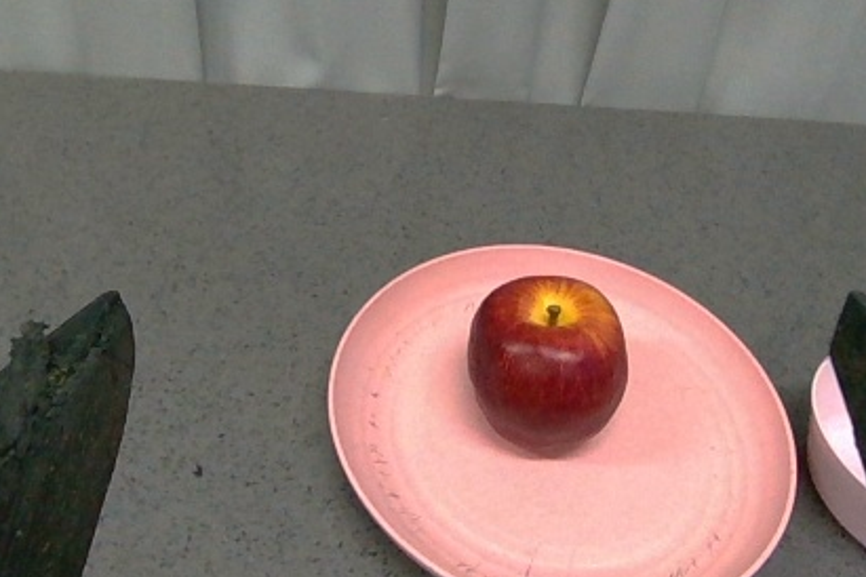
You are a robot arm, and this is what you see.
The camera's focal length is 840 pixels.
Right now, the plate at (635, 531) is 0.335 metres from the gripper tips.
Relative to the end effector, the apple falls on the right.
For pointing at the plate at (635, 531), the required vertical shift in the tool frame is down.
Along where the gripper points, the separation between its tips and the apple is 0.217 metres.
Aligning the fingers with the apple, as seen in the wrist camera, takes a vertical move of 0.193 metres down.
